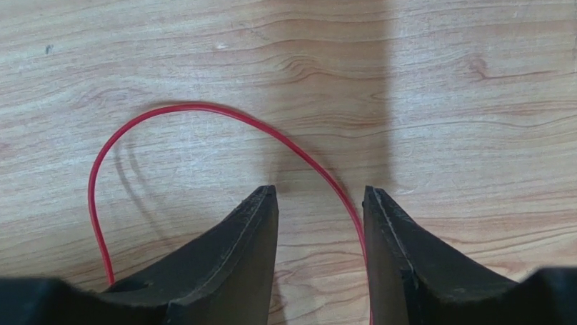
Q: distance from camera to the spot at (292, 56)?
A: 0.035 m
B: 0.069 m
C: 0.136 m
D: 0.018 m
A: C: 0.136 m
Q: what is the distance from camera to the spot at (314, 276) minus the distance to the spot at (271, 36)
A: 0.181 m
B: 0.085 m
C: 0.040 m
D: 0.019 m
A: C: 0.040 m
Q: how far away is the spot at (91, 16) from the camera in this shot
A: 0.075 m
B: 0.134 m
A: B: 0.134 m
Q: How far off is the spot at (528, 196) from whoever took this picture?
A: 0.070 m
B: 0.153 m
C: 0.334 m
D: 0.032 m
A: B: 0.153 m
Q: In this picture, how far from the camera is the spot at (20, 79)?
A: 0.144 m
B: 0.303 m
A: A: 0.144 m
